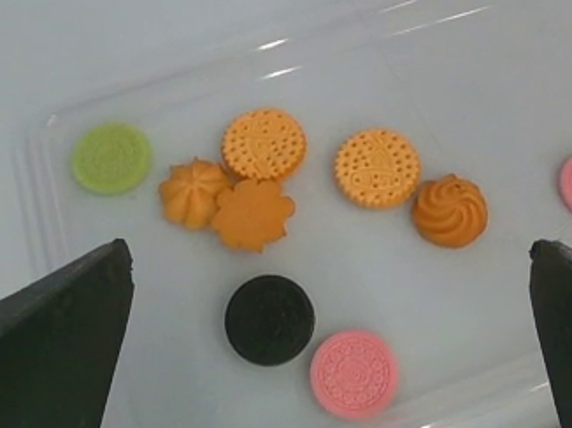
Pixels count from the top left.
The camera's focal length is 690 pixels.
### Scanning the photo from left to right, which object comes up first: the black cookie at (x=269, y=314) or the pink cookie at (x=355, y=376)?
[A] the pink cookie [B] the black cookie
[B] the black cookie

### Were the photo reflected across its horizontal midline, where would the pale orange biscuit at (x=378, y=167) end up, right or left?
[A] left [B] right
[B] right

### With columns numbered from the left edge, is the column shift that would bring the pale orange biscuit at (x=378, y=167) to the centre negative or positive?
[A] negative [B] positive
[A] negative

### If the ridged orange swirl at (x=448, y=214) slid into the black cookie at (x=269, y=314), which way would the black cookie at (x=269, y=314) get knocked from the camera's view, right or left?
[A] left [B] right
[A] left

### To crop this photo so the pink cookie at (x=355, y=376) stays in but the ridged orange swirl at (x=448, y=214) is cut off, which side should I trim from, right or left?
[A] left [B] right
[B] right

